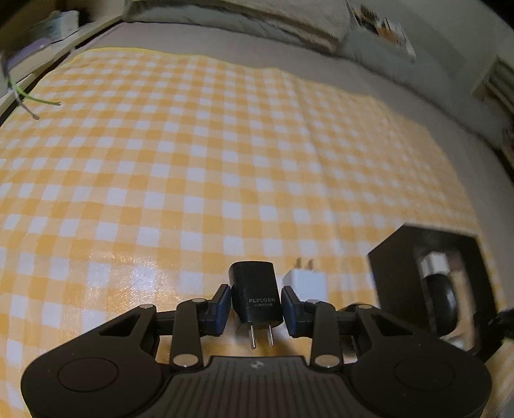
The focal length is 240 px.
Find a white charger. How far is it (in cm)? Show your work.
Position in the image: (305, 283)
Endpoints: (293, 268), (328, 300)
Size in the image = sqrt((328 - 293)^2 + (300 - 268)^2) = 47 px
Real size: about 4.3 cm
Depth = focal length * real size / size in the image = 240 * 4.3 / 47 = 22.0 cm
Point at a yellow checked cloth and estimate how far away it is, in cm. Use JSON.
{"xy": [192, 160], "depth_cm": 26.2}
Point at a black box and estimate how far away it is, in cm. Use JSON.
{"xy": [398, 263], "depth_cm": 21.5}
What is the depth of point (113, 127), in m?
0.247
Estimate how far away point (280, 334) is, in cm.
19.6
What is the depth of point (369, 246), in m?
0.275
